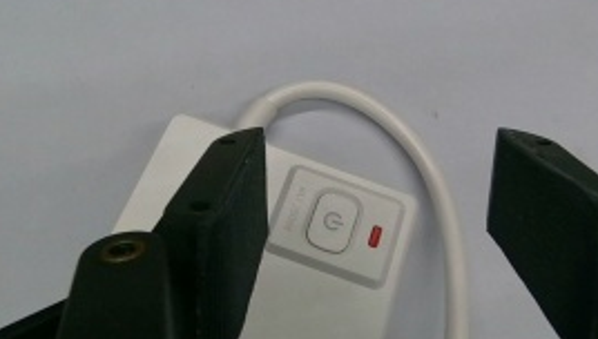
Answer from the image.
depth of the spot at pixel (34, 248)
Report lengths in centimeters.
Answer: 16.7 centimeters
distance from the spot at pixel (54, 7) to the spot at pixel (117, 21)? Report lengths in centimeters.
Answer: 2.5 centimeters
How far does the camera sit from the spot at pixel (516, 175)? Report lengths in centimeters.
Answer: 9.3 centimeters
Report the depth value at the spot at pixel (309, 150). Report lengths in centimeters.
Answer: 18.4 centimeters
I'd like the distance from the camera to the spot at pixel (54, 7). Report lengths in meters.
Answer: 0.202 meters
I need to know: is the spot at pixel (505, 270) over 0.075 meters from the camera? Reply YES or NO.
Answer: YES
